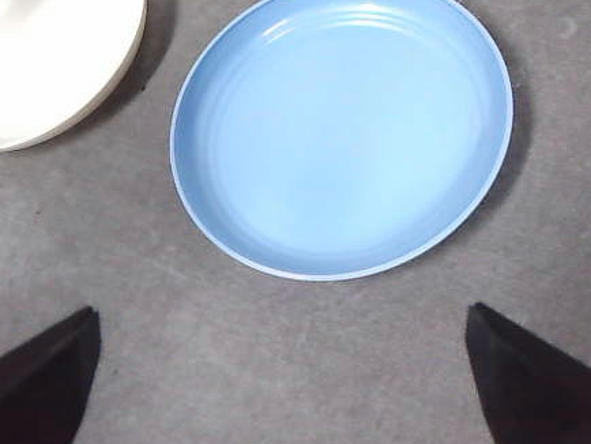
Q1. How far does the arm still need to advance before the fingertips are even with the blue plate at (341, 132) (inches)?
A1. ~9.9 in

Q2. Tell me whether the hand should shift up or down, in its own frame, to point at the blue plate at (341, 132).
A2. down

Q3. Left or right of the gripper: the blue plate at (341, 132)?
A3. right

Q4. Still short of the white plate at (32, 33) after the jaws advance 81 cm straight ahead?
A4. no

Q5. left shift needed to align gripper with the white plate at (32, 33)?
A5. yes

